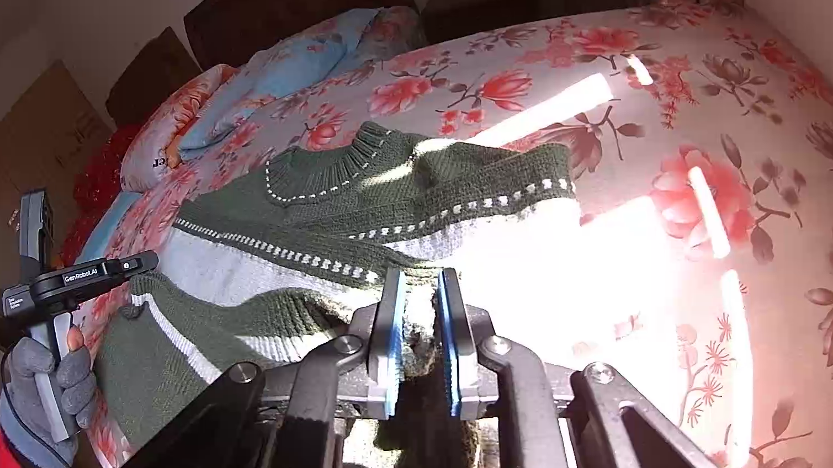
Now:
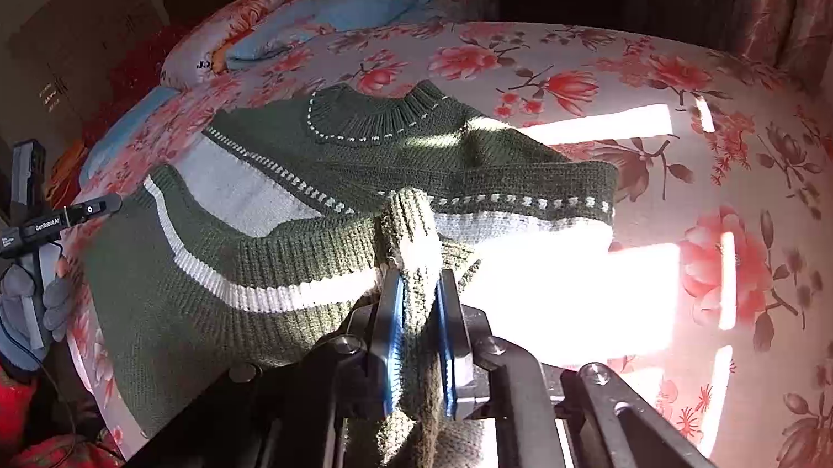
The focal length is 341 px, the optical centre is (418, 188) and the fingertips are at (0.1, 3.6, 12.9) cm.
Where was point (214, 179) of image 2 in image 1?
[194, 266]
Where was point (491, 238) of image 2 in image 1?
[463, 247]
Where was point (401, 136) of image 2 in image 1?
[357, 179]
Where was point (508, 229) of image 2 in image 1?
[477, 233]
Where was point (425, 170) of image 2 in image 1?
[387, 205]
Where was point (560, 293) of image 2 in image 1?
[547, 279]
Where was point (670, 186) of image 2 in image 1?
[624, 146]
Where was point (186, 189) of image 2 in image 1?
[170, 283]
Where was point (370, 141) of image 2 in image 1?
[329, 193]
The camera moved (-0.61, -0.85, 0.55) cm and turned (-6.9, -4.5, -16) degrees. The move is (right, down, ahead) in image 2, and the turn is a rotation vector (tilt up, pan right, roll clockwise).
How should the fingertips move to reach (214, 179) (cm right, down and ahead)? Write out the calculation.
Match in image 1: (194, 266)
Lens distortion: too large to triangulate
Depth ≈ 27.0 cm
Right of the camera ≈ -18.6 cm
Down from the camera ≈ -0.8 cm
From the fingertips = (right, down, depth) − fingertips = (-18.6, -0.8, 27.0) − (0.1, 3.6, 12.9) = (-18.7, -4.4, 14.1) cm
Between the fingers? no
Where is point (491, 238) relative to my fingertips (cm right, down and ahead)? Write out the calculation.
Match in image 1: (463, 247)
Lens distortion: small
Corrected for the turn = (463, 247) rotated by (6.9, 4.5, 16) degrees = (477, 220)
Parallax in y = 220 − 238 = -18 px
Pixels from centre = 220 − 188 = 32 px
Depth = (focal length × move down − pixels from centre × move ahead) / parallax = (341 × (-0.85) − 32 × 0.55) / (-18) = (-289.85 − 17.6) / (-18) = -307.45 / (-18) = 17.1 cm
Right of the camera = (x − centre x) × depth / focal length = (491 − 418) × 17.1 / 341 = 3.7 cm
Down from the camera = (y − centre y) × depth / focal length = (238 − 188) × 17.1 / 341 = 2.5 cm
From the fingertips = (right, down, depth) − fingertips = (3.7, 2.5, 17.1) − (0.1, 3.6, 12.9) = (3.6, -1.1, 4.2) cm
Between the fingers? no
